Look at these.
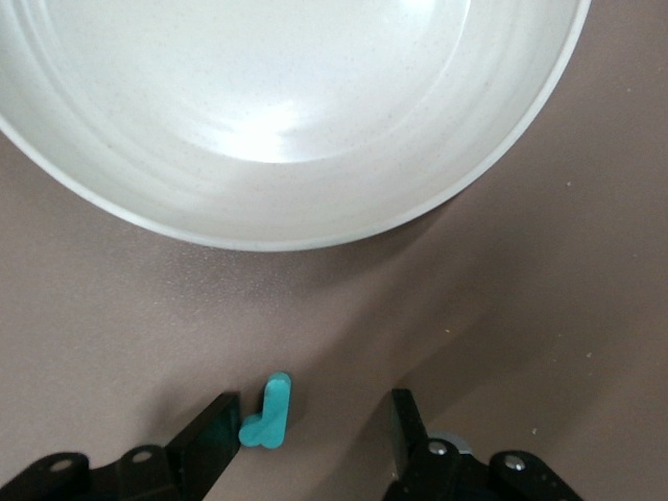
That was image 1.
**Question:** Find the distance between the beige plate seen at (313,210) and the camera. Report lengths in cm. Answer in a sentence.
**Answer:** The beige plate seen at (313,210) is at a depth of 13.9 cm.

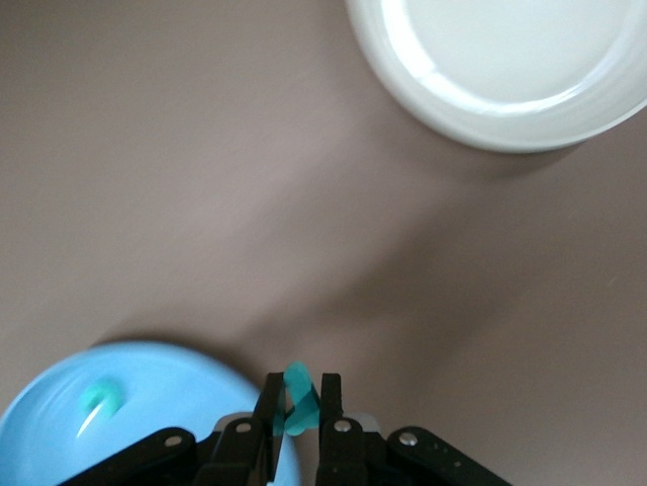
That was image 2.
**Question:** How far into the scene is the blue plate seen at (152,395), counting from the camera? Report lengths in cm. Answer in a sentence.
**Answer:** From the lens, the blue plate seen at (152,395) is about 26.3 cm away.

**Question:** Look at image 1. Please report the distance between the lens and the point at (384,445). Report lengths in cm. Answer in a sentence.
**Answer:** The distance from the camera to the point at (384,445) comes out to 15.6 cm.

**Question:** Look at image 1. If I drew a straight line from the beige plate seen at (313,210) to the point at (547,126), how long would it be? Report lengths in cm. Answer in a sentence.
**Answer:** The segment joining the beige plate seen at (313,210) and the point at (547,126) has a length of 9.6 cm.

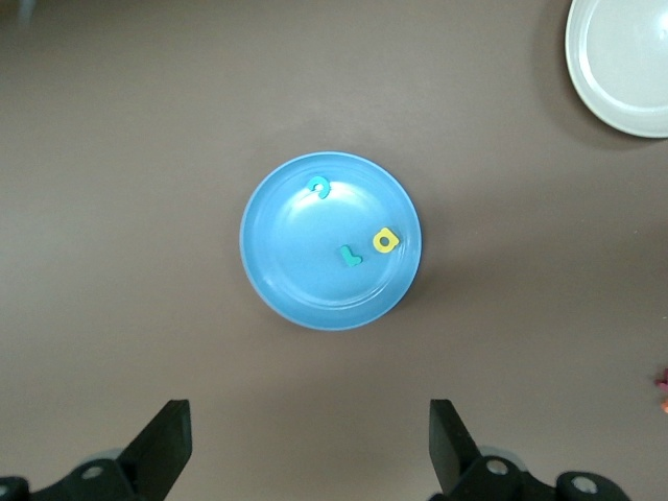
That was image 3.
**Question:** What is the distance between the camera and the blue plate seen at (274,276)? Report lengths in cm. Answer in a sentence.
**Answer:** The blue plate seen at (274,276) sits 46.6 cm from the camera.

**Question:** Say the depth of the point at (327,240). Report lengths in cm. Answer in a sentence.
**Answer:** The range from the camera to the point at (327,240) is 45.8 cm.

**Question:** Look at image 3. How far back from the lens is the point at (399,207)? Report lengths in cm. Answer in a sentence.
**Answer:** The point at (399,207) sits 43.4 cm from the camera.

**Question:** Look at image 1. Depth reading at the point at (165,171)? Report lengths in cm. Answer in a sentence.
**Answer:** The depth of the point at (165,171) is 13.6 cm.

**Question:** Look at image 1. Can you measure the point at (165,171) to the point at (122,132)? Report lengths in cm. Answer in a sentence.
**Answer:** A straight line from the point at (165,171) to the point at (122,132) would be 2.0 cm long.

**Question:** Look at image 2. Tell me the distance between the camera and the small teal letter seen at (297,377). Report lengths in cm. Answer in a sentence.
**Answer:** Relative to the camera, the small teal letter seen at (297,377) sits at a depth of 15.1 cm.

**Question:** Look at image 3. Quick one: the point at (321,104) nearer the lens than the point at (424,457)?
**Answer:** yep

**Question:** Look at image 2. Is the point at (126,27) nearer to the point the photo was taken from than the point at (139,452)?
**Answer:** nope

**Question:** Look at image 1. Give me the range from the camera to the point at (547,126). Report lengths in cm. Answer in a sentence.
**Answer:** The point at (547,126) sits 15.4 cm from the camera.

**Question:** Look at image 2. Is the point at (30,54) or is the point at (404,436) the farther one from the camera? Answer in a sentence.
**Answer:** From the camera's viewpoint, the farther of the point at (30,54) and the point at (404,436) is the point at (30,54).

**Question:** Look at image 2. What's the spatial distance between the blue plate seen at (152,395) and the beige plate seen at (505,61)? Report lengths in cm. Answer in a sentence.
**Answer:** Going straight from the blue plate seen at (152,395) to the beige plate seen at (505,61) covers 30.9 cm.

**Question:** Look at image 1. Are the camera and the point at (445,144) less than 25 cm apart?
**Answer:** yep

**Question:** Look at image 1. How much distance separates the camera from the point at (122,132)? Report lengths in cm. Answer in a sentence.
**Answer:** The z-distance from the camera to the point at (122,132) is 13.6 cm.

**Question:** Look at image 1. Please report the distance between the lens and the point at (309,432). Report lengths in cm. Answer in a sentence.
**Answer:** The point at (309,432) sits 15.4 cm from the camera.

